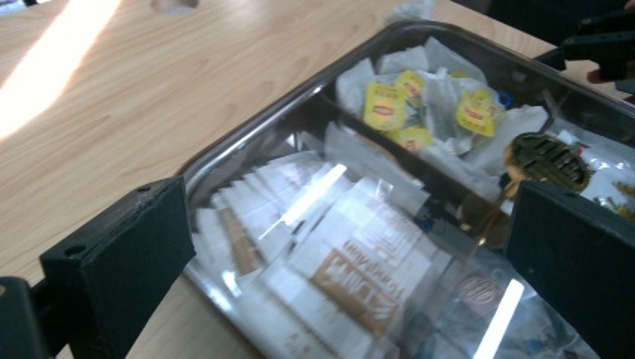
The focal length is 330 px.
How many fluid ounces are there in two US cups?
There are 16 US fluid ounces in two US cups.
For this photo, is the surface at 51,169 or the white paper sachets located at 330,247 closer to the camera?
The white paper sachets located at 330,247.
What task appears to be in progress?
A gripper appears to be positioned over a tray of sachets, possibly to pick up or arrange its contents.
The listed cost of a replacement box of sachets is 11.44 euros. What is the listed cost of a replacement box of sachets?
The listed cost is 11.44 euros.
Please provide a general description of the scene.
A dark, compartmented tray rests on a light wood-grained surface, with a bright strip of light falling across the surface at the left. The tray holds white and brown paper sachets, items with yellow labels, and some clear plastic packaging, and a gold-coloured object is visible towards the right. Two dark gripper fingers extend into the view from the lower left and the right.
Find the distance between the yellow-labelled tea bags located at 420,105 and the camera.
Roughly 22.2 cm from the viewpoint.
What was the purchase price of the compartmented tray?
The photo cannot show that.
